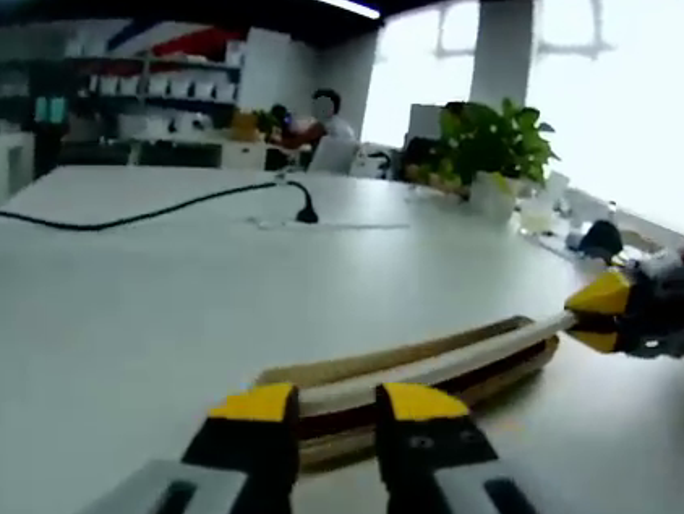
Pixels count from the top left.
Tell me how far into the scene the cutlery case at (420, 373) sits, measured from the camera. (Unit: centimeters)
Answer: About 14.0 cm.
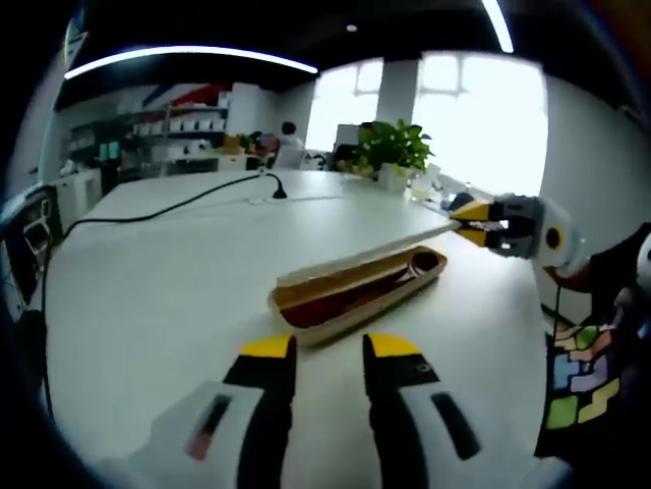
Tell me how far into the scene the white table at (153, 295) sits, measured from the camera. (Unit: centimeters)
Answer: About 14.2 cm.
